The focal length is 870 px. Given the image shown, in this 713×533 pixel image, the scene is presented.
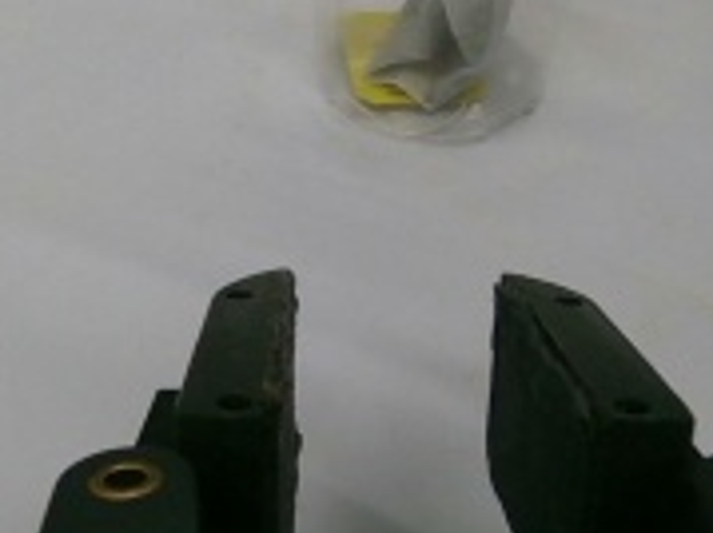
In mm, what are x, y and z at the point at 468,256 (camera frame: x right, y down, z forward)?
(20, -2, 156)

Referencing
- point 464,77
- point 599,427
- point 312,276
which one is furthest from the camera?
point 464,77

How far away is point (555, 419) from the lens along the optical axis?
0.078 m

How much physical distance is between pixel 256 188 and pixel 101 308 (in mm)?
39

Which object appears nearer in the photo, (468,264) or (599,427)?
(599,427)

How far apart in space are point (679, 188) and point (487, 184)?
37mm

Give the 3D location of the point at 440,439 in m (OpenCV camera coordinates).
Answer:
(0.013, 0.026, 0.130)

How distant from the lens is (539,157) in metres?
0.175

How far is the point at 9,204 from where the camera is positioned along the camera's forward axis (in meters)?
0.162

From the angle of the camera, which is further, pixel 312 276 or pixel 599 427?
pixel 312 276

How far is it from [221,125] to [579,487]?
0.413 feet

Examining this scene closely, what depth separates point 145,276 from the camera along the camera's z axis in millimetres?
151

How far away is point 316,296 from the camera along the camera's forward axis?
149 mm

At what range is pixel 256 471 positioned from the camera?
0.232 ft

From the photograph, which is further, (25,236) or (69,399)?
(25,236)

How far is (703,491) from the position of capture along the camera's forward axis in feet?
0.221

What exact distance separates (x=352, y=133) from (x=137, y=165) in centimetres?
4.3

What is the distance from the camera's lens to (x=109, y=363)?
0.453 ft

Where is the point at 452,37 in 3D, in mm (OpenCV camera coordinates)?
(19, -45, 174)

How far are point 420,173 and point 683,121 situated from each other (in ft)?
0.191

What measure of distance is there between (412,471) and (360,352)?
0.075 feet

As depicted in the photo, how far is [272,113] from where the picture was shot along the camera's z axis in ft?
0.597

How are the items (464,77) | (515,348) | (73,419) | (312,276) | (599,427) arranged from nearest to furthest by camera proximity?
(599,427), (515,348), (73,419), (312,276), (464,77)
